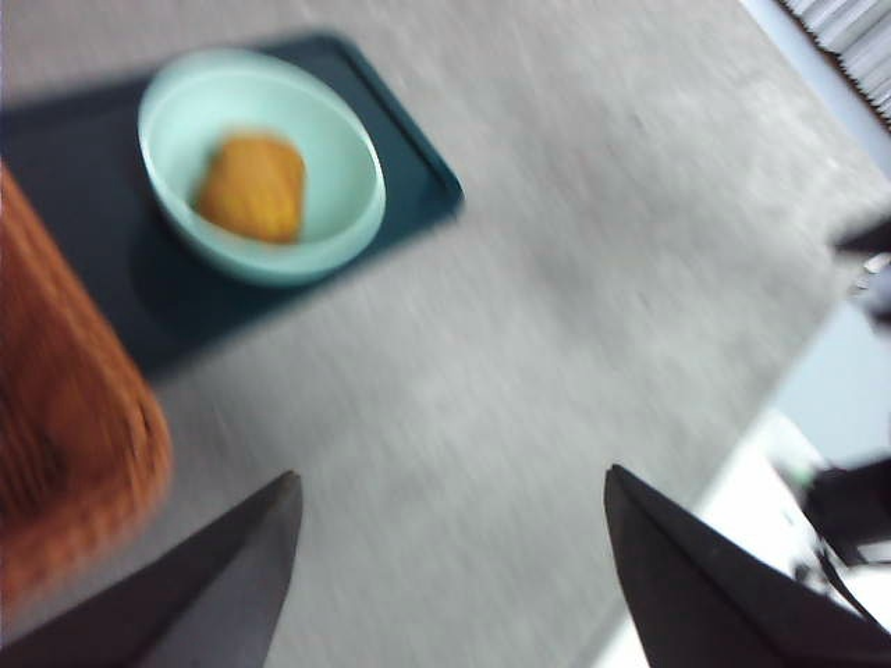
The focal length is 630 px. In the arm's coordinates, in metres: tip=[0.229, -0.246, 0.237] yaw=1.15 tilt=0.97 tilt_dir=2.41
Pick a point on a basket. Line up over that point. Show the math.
Basket: pixel (85, 441)
Where the gripper would land: (269, 624)
Error right in the picture: about -0.088 m
Error up in the picture: about 0.059 m
Picture right, in the arm's axes = (cos(yaw), sin(yaw)) = (cos(1.15), sin(1.15)) = (0.408, 0.913)
Picture up, in the arm's axes = (-sin(yaw), cos(yaw)) = (-0.913, 0.408)
Move = error right * picture right + error up * picture up = -0.088 * (0.408, 0.913) + 0.059 * (-0.913, 0.408) = (-0.090, -0.056) m
New position = tip + move = (0.229, -0.246) + (-0.090, -0.056) = (0.139, -0.302) m
Distance to move = sqrt((-0.090)^2 + (-0.056)^2) = 0.106 m
Already lined up (within 0.02 m)? 0.106 >= 0.02, so no
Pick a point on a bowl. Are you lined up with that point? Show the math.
Bowl: pixel (215, 93)
Where the gripper would land: (269, 624)
Error right in the picture: about -0.076 m
Error up in the picture: about 0.256 m
Picture right, in the arm's axes = (cos(yaw), sin(yaw)) = (cos(1.15), sin(1.15)) = (0.408, 0.913)
Picture up, in the arm's axes = (-sin(yaw), cos(yaw)) = (-0.913, 0.408)
Move = error right * picture right + error up * picture up = -0.076 * (0.408, 0.913) + 0.256 * (-0.913, 0.408) = (-0.265, 0.035) m
New position = tip + move = (0.229, -0.246) + (-0.265, 0.035) = (-0.036, -0.211) m
Distance to move = sqrt((-0.265)^2 + 0.035^2) = 0.267 m
Lined up (within 0.02 m)? 0.267 >= 0.02, so no
